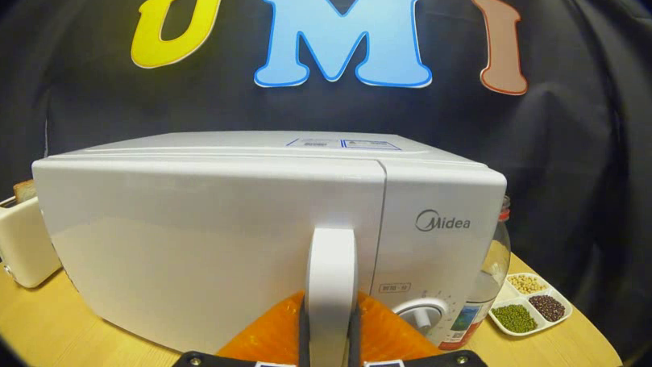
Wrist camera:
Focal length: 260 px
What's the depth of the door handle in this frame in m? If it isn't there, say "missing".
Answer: 0.106
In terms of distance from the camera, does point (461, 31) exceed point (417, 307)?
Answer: Yes.
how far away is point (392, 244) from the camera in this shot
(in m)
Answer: 0.126
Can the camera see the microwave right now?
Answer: Yes.
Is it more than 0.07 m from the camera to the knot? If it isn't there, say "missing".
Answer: missing
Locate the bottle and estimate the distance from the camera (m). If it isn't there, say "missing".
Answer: (492, 268), 0.170 m
